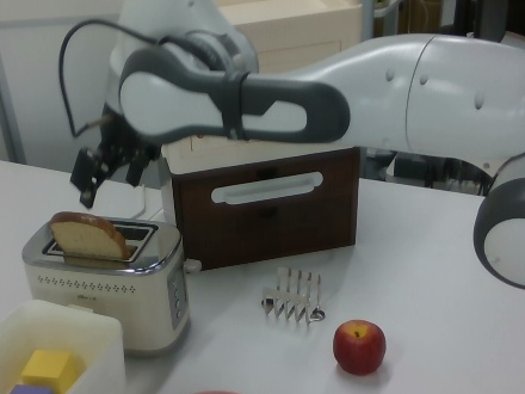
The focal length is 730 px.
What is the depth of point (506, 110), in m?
0.610
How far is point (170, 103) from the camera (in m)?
0.739
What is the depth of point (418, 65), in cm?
64.7
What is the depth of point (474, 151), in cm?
64.8
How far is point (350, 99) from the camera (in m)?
0.669
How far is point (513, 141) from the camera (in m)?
0.624
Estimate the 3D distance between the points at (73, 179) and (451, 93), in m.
0.518
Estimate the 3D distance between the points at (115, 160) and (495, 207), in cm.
51.8
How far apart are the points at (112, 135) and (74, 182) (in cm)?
8.7
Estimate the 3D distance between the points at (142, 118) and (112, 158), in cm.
21.8
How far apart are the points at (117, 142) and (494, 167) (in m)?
0.468
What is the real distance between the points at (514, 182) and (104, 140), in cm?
52.1
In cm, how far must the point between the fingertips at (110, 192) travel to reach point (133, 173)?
4.6
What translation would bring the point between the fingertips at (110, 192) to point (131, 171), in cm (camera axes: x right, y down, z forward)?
3.0, -3.3, 1.4
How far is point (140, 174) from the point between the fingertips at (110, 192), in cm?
5.1
